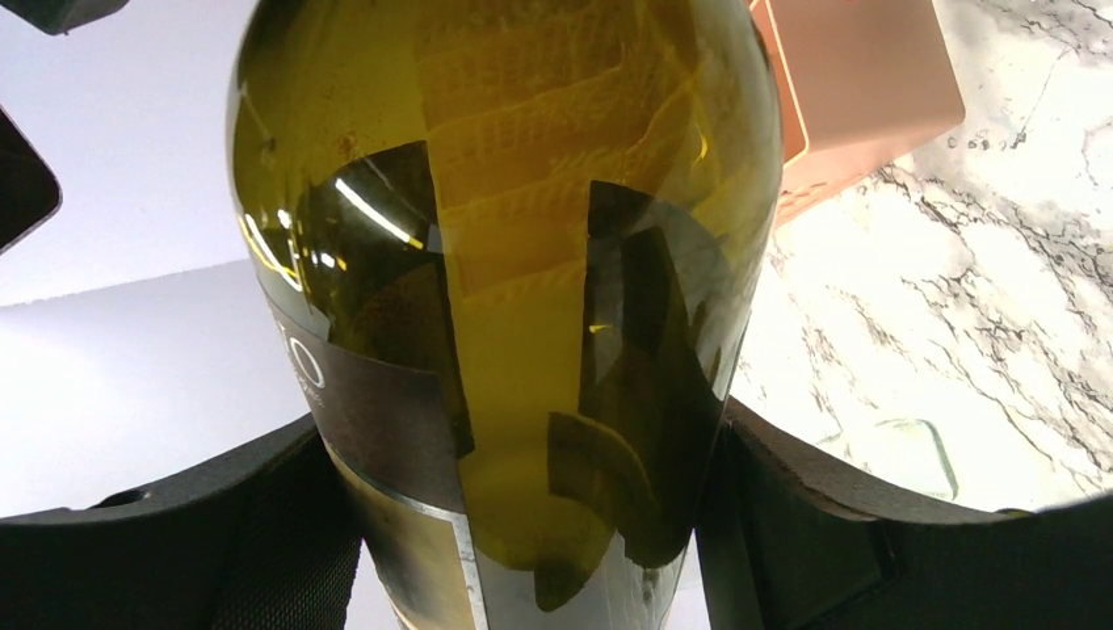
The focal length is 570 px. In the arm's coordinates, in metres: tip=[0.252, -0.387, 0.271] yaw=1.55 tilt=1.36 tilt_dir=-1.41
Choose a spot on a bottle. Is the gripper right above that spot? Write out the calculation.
Bottle: at (508, 154)
Going straight down, the gripper lands: right of the image
Gap right in the image ≈ 0.015 m, ignoring height (the point only appears left of the landing spot because of the viewpoint)
Gap up in the image ≈ 0.097 m
Image right, in the arm's axes = (cos(yaw), sin(yaw)) = (cos(1.55), sin(1.55)) = (0.021, 1.000)
Image up, in the arm's axes = (-sin(yaw), cos(yaw)) = (-1.000, 0.021)
Move = gap right × image right + gap up × image up = 0.015 × (0.021, 1.000) + 0.097 × (-1.000, 0.021) = (-0.097, 0.017) m
Target = tip + move = (0.252, -0.387) + (-0.097, 0.017) = (0.155, -0.370) m
Length of the move = √((-0.097)² + 0.017²) = 0.098 m
Lined up (within 0.02 m)? 0.098 ≥ 0.02, so no
